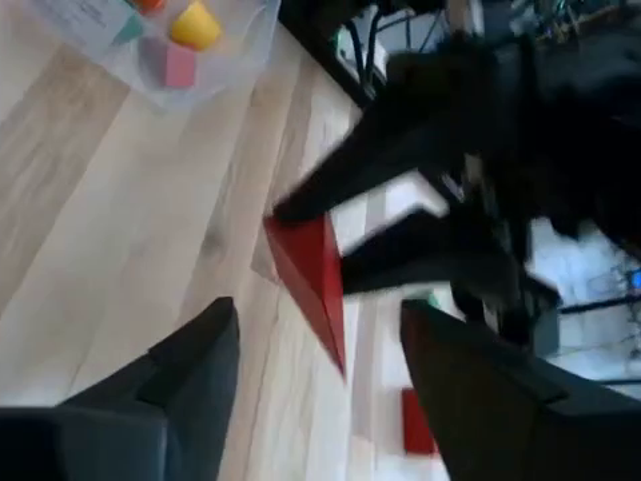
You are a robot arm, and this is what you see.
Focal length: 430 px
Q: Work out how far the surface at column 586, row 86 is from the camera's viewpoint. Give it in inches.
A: 6.1
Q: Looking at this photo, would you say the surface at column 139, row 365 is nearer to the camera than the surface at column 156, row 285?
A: yes
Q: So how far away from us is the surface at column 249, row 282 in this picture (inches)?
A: 12.5
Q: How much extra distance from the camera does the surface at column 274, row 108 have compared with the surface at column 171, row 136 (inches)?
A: 4.3
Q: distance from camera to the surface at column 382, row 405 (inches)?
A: 15.6
